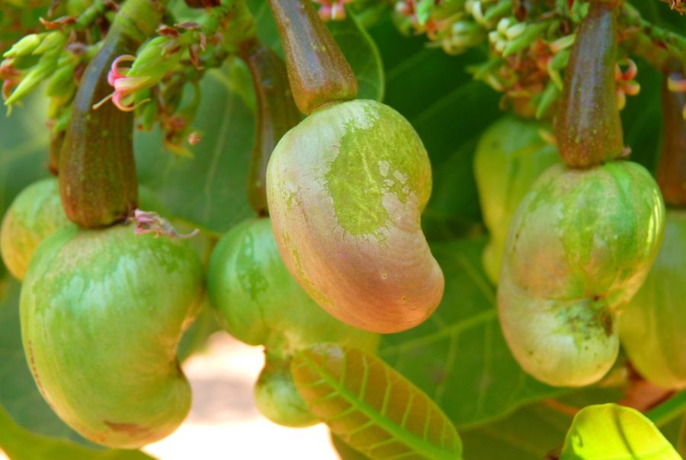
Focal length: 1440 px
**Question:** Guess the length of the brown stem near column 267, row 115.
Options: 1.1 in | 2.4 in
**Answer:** 1.1 in

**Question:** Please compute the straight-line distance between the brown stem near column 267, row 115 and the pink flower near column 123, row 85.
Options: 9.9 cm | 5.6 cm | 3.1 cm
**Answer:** 3.1 cm

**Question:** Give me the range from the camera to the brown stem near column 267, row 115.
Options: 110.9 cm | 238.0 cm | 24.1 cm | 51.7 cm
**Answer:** 24.1 cm

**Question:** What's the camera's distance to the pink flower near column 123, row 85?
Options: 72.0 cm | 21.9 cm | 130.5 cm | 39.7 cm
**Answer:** 21.9 cm

